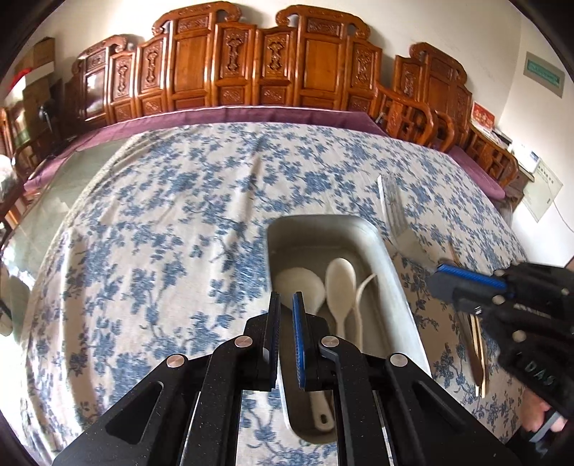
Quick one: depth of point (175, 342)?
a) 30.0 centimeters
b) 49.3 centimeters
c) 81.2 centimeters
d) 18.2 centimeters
d) 18.2 centimeters
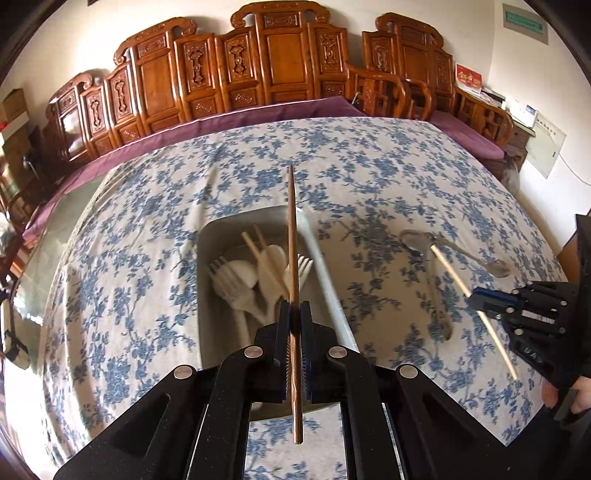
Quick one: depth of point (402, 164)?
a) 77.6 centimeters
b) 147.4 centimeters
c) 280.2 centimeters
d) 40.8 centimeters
d) 40.8 centimeters
